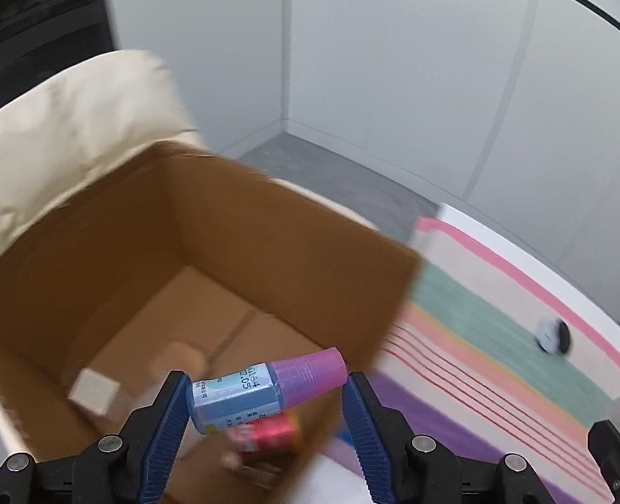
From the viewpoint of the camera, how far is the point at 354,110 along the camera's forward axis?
1289 mm

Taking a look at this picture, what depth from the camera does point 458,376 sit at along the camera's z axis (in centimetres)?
36.3

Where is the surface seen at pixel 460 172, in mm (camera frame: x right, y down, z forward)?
(584, -317, 1166)

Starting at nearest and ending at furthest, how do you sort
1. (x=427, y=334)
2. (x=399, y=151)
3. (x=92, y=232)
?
(x=92, y=232)
(x=427, y=334)
(x=399, y=151)

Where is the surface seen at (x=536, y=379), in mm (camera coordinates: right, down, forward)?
(332, 164, 367)

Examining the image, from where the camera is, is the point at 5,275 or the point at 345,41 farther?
the point at 345,41

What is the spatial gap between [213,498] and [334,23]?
141.4cm

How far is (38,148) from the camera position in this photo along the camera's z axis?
12.83 inches

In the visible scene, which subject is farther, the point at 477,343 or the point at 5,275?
the point at 477,343

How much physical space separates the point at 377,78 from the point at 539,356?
109.5 cm

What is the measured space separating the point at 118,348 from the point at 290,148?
4.200 ft

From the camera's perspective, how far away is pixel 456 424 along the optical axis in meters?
0.323

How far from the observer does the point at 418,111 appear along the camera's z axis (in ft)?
3.686

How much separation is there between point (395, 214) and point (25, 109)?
1178 mm

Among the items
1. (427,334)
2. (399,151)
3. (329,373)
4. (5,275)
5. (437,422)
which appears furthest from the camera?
(399,151)

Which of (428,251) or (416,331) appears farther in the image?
(428,251)

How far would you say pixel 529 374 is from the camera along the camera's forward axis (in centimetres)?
37.2

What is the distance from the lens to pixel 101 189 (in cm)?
28.3

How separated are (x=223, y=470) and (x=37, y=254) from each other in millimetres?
300

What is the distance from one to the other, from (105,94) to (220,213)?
277 mm

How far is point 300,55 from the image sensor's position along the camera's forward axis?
1.245 metres

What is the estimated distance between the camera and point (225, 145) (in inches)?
51.11

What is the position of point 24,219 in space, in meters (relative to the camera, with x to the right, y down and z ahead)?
(-0.390, -0.061, 0.335)
